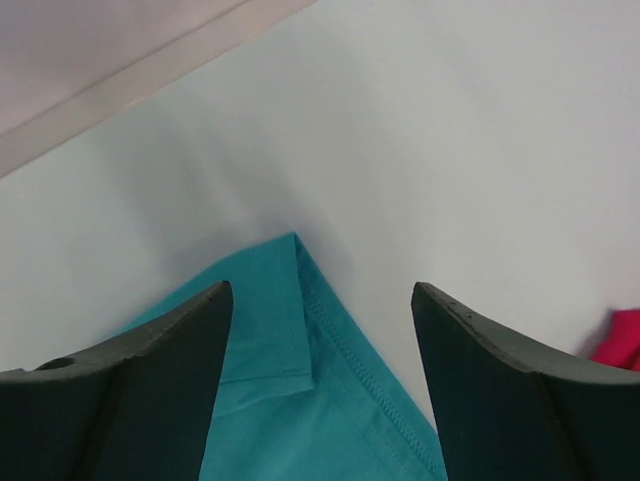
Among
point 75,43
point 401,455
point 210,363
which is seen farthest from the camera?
point 401,455

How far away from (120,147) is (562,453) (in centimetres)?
22.6

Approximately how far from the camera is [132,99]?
8.44 inches

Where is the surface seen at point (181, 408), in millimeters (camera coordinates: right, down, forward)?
(-34, 41, 97)

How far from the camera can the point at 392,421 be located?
20.9cm

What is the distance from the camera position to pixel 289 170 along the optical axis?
21.6 centimetres

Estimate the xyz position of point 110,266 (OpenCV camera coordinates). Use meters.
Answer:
(-0.111, 0.014, 0.210)

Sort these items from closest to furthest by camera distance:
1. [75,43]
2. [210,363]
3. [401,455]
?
[210,363] < [75,43] < [401,455]

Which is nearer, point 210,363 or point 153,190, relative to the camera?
point 210,363

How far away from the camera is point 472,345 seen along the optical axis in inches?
3.46

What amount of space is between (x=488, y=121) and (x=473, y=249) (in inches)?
2.86

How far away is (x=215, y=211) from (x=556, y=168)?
19.1 centimetres

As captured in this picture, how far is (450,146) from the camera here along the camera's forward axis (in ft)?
0.72

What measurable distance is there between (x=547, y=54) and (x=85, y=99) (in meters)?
0.26

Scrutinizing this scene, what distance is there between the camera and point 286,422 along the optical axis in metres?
0.21

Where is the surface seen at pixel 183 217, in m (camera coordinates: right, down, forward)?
(-0.073, -0.012, 0.212)

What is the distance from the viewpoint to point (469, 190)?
0.22 metres

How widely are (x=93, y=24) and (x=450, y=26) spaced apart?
0.601 ft

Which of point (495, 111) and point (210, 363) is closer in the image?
point (210, 363)

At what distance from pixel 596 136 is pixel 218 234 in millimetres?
220

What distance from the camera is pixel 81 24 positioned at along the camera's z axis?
17.7 centimetres

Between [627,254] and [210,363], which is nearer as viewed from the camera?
[210,363]

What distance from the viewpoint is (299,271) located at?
0.692 feet
